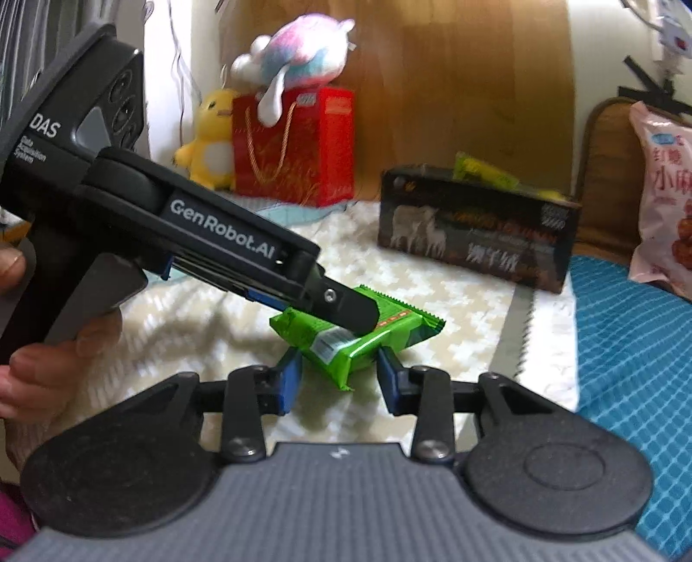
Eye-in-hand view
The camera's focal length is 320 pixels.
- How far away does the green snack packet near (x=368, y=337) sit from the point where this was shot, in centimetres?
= 13.6
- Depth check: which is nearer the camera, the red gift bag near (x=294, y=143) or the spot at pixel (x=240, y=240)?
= spot at pixel (x=240, y=240)
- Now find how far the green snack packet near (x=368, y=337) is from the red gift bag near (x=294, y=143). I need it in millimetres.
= 429
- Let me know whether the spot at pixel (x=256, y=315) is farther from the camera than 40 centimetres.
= No
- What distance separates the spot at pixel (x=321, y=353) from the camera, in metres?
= 0.131
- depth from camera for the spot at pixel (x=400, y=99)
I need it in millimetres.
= 460
